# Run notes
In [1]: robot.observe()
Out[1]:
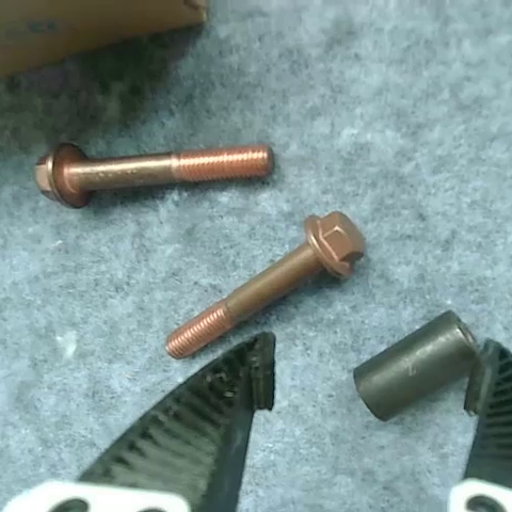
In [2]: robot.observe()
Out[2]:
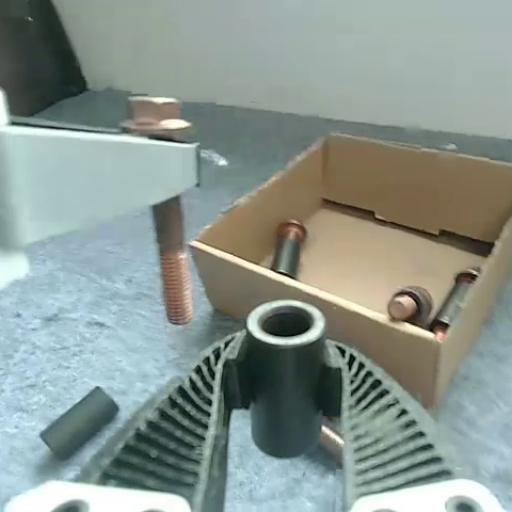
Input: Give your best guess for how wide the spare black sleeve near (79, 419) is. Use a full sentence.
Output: A gripper closing on the spare black sleeve near (79, 419) needs an opening of about 1.8 cm.
